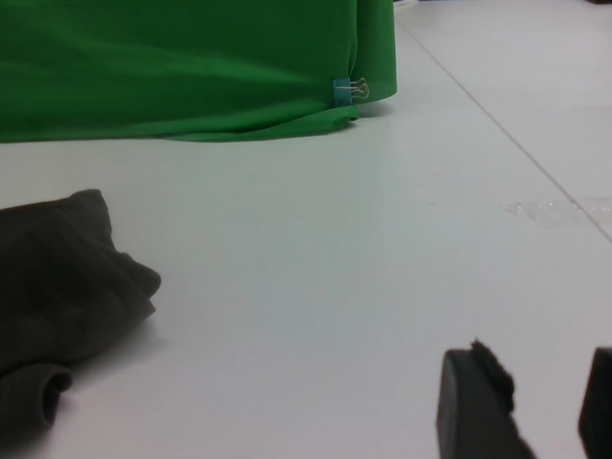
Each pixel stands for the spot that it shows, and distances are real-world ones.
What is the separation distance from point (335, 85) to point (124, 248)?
0.308 meters

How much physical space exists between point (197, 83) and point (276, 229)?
0.239 meters

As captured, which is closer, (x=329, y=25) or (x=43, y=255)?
(x=43, y=255)

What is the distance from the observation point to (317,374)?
12.74 inches

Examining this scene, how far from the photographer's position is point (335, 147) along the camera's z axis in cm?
58.6

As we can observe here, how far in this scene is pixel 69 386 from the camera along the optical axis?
30.8 centimetres

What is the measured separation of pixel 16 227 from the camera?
0.457m

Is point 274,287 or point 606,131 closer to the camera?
point 274,287

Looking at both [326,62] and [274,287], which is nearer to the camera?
[274,287]

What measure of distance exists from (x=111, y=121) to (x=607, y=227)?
0.488 metres

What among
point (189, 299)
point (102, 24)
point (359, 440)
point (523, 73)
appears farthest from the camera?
point (523, 73)

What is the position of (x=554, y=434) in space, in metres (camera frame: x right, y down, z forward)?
(0.124, 0.103, 0.289)

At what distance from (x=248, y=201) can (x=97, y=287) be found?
18.3cm

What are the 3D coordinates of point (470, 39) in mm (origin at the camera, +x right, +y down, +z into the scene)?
(264, -304, 937)

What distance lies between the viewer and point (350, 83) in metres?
0.639

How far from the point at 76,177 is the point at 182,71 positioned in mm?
160

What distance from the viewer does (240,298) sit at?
0.382 m

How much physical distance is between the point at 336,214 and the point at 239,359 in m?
0.177

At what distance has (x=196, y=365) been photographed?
33.1 cm

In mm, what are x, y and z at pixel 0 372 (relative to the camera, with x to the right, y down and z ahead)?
(-161, 76, 306)

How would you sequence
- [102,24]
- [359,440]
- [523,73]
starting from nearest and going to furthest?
[359,440]
[102,24]
[523,73]

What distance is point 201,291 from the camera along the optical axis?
38.9 centimetres

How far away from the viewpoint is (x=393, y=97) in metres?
0.709
